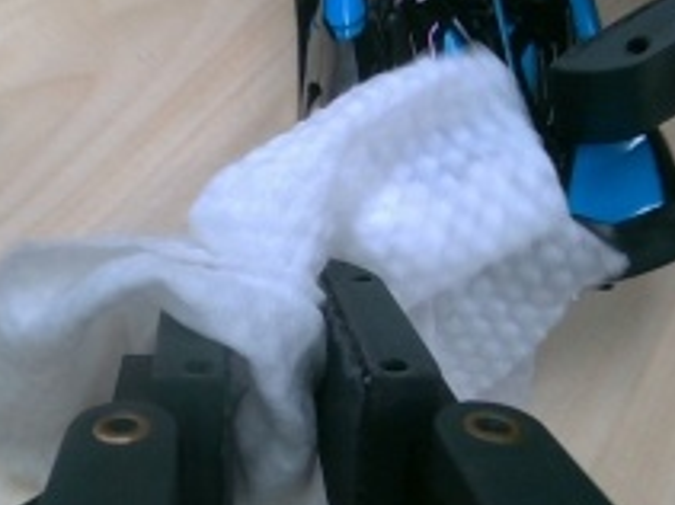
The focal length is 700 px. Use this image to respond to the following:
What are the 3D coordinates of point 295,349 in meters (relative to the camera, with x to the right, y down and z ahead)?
(-0.005, 0.010, 0.075)

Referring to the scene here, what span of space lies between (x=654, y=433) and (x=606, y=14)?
124 mm

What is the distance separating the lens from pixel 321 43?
15.1 cm

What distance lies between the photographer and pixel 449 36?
14.1 cm

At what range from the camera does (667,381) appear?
15.1 cm

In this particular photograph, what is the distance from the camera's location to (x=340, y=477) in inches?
2.80

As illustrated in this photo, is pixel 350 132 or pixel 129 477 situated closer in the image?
pixel 129 477

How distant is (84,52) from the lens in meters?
0.16

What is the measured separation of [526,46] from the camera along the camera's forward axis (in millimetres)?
145

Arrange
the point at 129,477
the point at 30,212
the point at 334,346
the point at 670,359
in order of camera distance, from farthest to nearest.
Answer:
the point at 670,359
the point at 30,212
the point at 334,346
the point at 129,477

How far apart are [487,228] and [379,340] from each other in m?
0.03

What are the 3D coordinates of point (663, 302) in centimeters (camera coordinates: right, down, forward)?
(6.7, 1.1, 16.2)

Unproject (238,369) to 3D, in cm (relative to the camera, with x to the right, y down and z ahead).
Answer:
(-1.1, 1.2, 7.3)

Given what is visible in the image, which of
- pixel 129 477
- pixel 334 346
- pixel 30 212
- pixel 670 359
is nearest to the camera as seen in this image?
pixel 129 477

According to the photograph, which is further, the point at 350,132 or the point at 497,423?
the point at 350,132

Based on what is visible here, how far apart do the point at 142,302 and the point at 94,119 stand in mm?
88

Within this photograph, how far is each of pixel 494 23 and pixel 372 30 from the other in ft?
0.07

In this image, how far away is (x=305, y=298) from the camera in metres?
0.08

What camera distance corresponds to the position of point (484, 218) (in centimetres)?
9.5

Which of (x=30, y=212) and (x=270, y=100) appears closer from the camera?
(x=30, y=212)

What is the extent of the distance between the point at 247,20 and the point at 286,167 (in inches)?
4.17

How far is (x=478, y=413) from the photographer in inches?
2.50

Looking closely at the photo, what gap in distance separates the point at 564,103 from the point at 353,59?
3.9cm
